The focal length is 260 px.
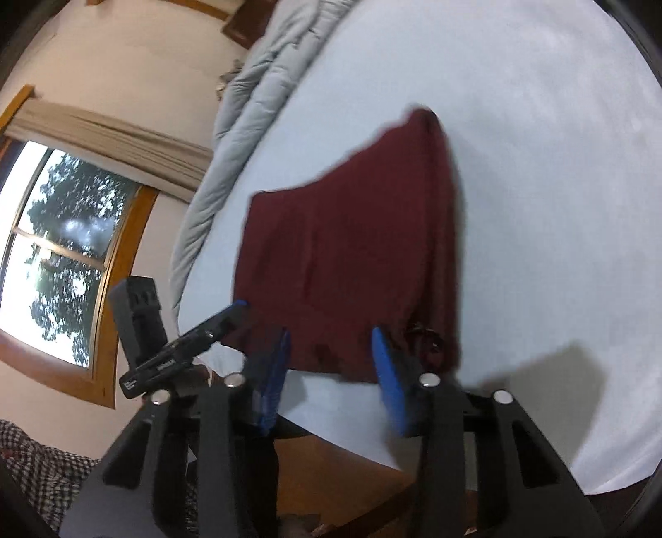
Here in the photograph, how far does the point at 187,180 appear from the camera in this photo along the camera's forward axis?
4.107ft

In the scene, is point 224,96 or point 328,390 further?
point 224,96

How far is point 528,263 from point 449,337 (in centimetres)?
6.8

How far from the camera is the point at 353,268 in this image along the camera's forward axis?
0.598 ft

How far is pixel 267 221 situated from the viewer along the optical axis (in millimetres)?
299

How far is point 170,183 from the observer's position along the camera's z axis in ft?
3.938

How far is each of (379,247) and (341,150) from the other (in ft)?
0.762

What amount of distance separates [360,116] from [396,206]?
24.6cm

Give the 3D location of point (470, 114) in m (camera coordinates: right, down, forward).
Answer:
(0.124, -0.142, 0.174)

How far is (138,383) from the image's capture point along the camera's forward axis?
163mm

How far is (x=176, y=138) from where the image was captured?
1.204 metres

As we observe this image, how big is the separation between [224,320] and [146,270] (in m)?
1.328

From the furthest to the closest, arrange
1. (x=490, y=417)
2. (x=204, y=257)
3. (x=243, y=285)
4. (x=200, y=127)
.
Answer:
1. (x=200, y=127)
2. (x=204, y=257)
3. (x=243, y=285)
4. (x=490, y=417)

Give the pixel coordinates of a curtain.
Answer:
(113, 140)

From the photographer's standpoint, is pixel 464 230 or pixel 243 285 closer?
pixel 464 230

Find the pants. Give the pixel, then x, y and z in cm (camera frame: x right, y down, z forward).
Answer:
(347, 248), at (1.0, -1.7, 18.8)

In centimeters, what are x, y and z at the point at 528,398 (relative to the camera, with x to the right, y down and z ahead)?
(11.0, 7.2, 9.8)

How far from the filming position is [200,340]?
17.8 cm

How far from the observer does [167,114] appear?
119.4cm
